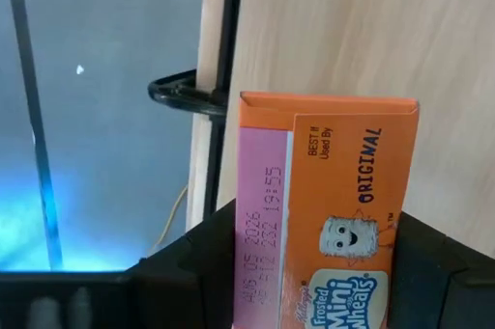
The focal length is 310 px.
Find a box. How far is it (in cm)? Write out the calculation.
Position in the image: (327, 145)
Edges: (237, 210), (398, 216)
Apparent size = √((398 − 237)² + (216 − 210)²) = 161 px
Actual size ≈ 3.8 cm
Depth = focal length × actual size / apparent size = 310 × 3.8 / 161 = 7.3 cm
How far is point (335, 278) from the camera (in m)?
0.076
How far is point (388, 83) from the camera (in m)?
0.180
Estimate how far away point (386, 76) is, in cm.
17.9
